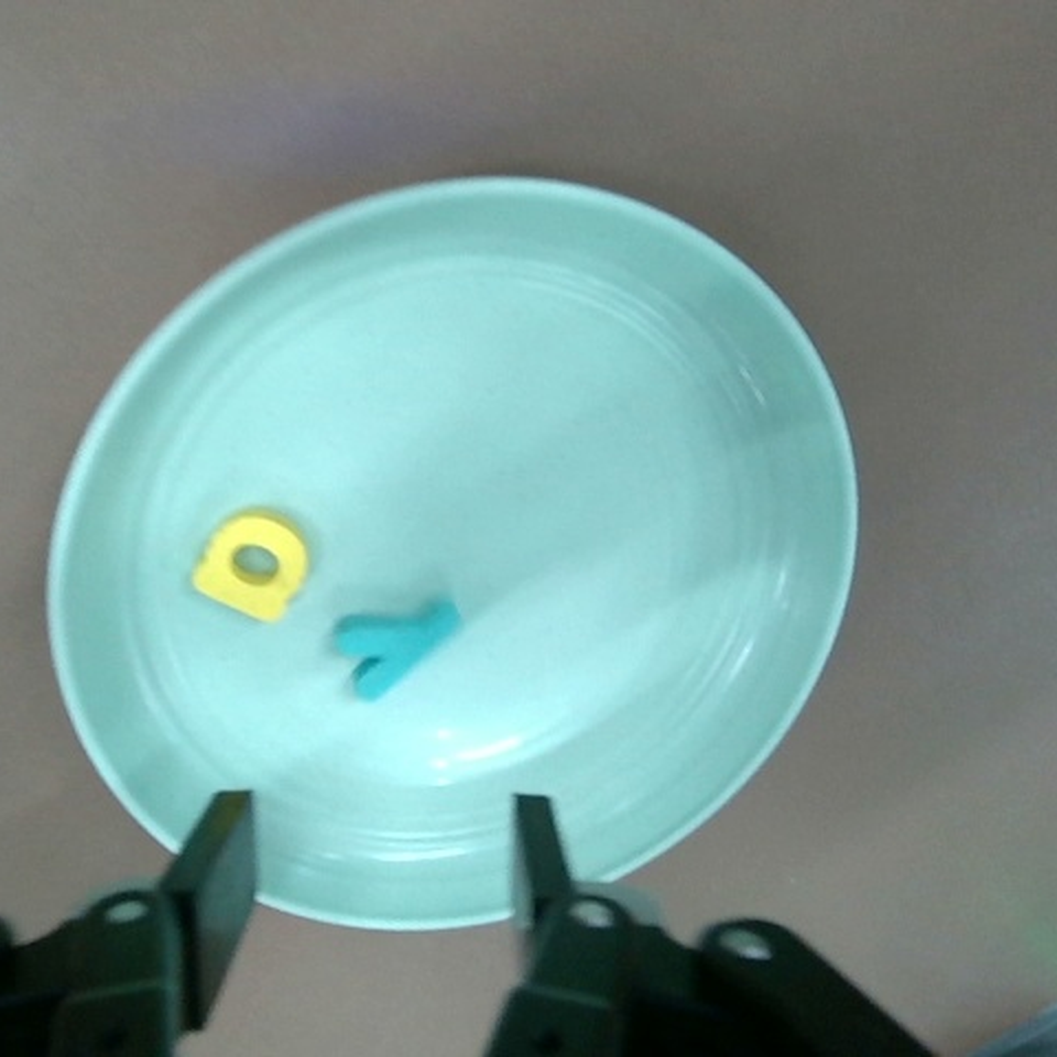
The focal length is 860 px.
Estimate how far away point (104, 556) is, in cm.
19.2
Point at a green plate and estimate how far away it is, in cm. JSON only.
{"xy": [615, 331], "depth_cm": 20.2}
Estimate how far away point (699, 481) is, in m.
0.22
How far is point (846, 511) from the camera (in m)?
0.21
